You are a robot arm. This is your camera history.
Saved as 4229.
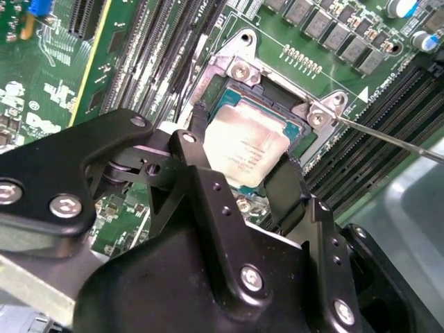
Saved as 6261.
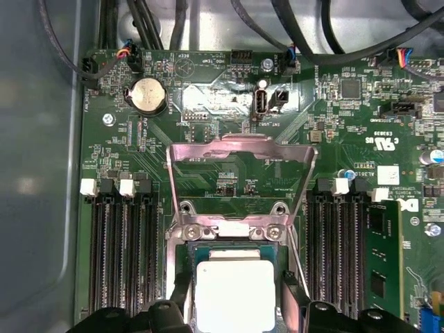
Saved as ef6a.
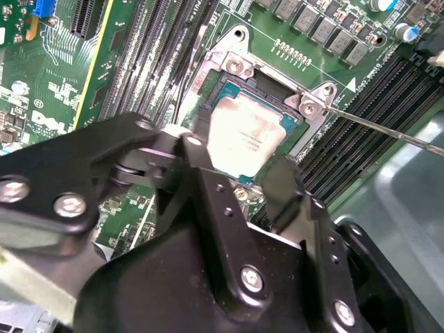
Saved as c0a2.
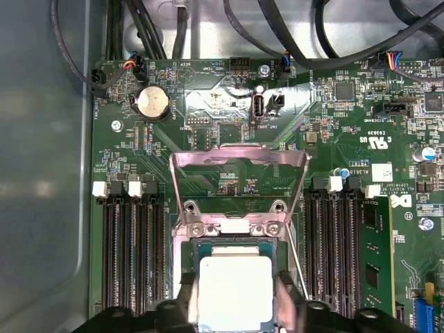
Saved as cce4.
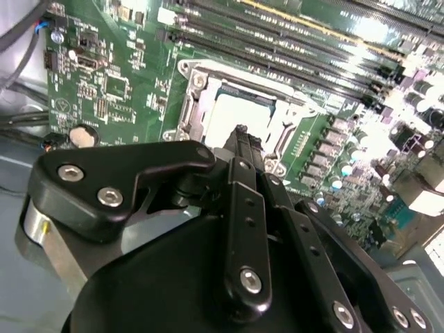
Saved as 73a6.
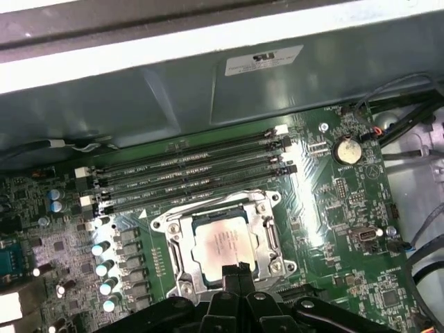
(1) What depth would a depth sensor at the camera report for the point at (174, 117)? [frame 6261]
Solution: About 16.5 cm.
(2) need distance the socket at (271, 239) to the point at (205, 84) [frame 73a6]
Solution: About 13.5 cm.
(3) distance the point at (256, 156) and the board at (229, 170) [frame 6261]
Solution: About 1.8 cm.
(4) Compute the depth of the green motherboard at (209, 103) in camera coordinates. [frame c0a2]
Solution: About 17.7 cm.
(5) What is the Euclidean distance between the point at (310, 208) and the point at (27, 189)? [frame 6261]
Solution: About 14.5 cm.
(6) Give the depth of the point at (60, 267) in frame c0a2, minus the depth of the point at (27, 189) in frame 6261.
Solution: 2.5 cm.
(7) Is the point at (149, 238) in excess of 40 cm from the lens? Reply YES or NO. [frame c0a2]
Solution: NO.
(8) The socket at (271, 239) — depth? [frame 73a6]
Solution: About 21.0 cm.
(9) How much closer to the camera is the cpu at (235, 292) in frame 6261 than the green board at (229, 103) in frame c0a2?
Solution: 3.3 cm.
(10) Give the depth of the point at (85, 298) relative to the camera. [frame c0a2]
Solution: About 16.8 cm.
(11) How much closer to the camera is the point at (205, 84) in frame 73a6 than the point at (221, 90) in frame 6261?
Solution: 4.4 cm.
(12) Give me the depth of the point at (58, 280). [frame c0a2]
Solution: About 14.2 cm.
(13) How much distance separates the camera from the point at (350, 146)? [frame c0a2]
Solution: About 17.5 cm.
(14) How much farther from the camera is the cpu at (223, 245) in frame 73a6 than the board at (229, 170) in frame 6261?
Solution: 4.1 cm.
